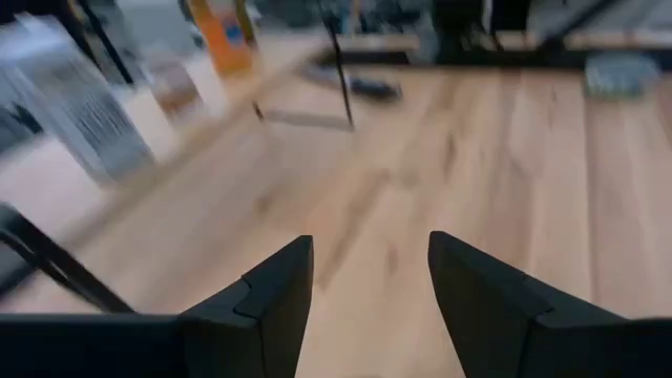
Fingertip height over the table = 20 centimeters
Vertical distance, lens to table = 29 centimeters
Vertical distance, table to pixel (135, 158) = 15 centimeters
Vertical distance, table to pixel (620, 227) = 0 centimeters
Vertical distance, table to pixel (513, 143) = 0 centimeters
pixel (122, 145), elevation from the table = 17 centimeters
